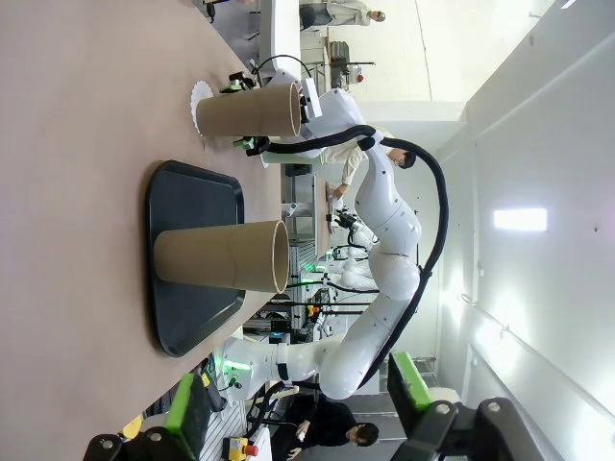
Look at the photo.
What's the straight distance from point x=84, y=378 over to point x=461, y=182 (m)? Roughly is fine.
Somewhere around 4.42 meters.

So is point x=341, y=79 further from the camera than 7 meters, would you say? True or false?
false

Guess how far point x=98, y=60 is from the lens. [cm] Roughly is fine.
It's 28 centimeters away.

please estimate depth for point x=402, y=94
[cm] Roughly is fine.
Roughly 388 centimeters.

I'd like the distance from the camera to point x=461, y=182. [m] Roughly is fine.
Estimated at 4.01 meters.

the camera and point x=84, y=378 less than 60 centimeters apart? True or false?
true

